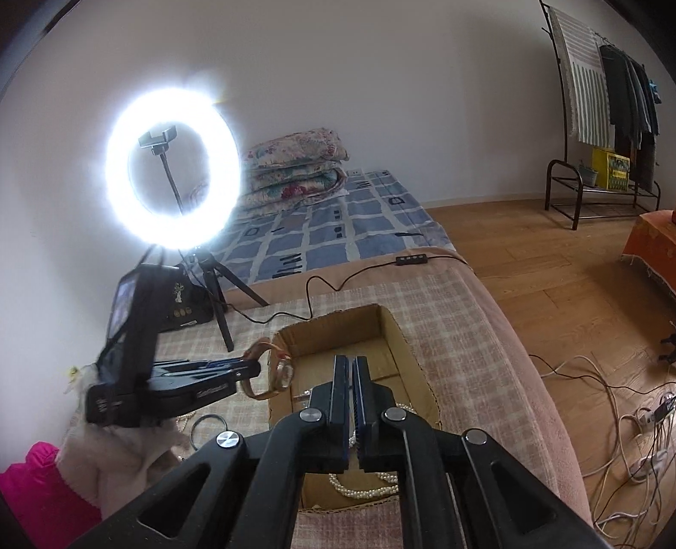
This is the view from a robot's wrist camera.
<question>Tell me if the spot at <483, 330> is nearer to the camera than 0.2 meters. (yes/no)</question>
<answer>no</answer>
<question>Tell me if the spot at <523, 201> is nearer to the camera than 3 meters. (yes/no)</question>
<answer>yes</answer>
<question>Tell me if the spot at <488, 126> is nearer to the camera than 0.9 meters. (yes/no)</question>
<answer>no</answer>
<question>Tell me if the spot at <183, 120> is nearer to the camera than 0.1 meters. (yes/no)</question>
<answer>no</answer>
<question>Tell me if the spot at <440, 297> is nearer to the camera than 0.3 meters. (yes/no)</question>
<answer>no</answer>
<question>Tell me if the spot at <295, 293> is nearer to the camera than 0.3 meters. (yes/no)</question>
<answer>no</answer>
